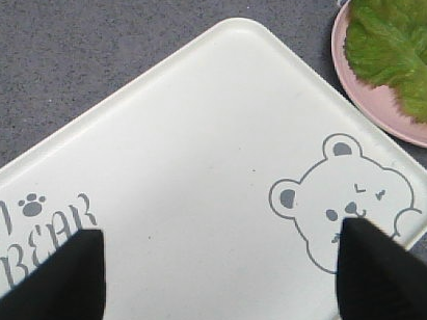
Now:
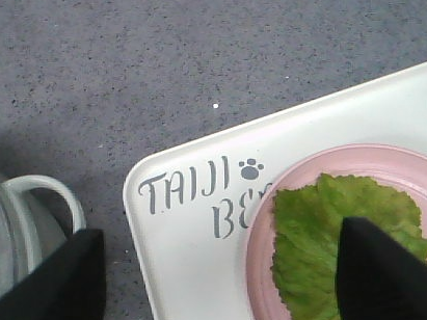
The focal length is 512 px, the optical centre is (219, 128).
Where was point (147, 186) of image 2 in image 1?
out of view
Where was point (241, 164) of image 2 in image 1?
[21, 203]
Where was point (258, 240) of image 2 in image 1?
hidden
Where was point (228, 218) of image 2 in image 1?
[20, 264]
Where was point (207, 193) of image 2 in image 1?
out of view
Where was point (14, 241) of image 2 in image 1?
out of view
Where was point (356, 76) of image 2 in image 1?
[118, 82]
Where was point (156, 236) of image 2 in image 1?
out of view
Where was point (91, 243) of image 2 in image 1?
on the gripper
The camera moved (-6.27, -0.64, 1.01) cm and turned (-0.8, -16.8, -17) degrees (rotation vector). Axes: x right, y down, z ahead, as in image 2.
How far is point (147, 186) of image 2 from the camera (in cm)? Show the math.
Same point in image 1: out of view, so can't triangulate
Depth ≈ 43.2 cm
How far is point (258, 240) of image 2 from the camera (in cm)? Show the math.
Same point in image 1: hidden, so can't triangulate
Depth ≈ 40.0 cm
